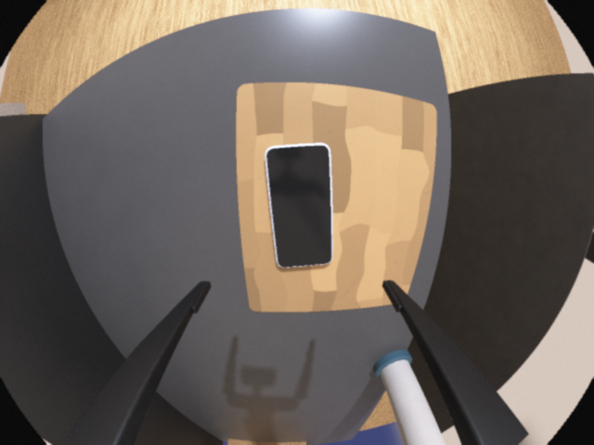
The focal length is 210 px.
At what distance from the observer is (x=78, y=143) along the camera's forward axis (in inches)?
7.42

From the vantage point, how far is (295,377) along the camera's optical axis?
0.36m

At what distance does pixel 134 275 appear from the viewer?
26.8 cm

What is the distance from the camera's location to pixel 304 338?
1.039ft

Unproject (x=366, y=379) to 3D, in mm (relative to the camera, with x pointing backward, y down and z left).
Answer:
(-386, 384, -169)

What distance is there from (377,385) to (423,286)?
34.3cm

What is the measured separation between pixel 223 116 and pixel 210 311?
0.28 meters

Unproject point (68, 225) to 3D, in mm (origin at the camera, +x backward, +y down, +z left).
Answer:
(-232, 6, 456)

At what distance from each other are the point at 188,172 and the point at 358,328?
35.1 cm

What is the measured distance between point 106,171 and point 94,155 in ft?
0.14

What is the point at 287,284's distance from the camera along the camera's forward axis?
27.5 centimetres

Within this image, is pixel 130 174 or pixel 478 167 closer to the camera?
pixel 130 174

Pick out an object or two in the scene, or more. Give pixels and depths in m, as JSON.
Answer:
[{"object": "phone", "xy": [301, 204], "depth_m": 0.231}]

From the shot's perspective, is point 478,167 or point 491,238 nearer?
point 491,238

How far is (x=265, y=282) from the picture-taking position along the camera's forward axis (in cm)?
27.3

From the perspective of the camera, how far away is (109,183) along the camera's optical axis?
0.22 metres

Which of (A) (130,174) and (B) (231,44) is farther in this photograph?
(A) (130,174)

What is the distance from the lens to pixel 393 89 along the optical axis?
0.649 ft
